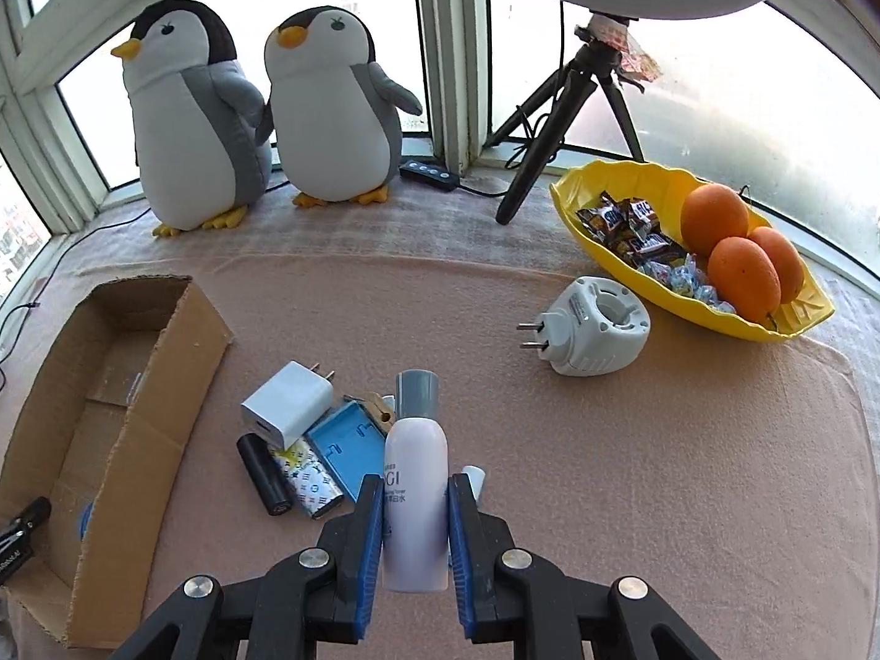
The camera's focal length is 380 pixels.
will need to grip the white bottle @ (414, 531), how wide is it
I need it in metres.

0.019 m.

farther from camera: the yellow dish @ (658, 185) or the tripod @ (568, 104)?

The yellow dish.

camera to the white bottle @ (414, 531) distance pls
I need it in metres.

0.106 m.

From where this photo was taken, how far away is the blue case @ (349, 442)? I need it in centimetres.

21.9 cm.

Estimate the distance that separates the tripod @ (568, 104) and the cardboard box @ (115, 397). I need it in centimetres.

44.6 cm.

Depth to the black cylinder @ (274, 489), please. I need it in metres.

0.198 m.

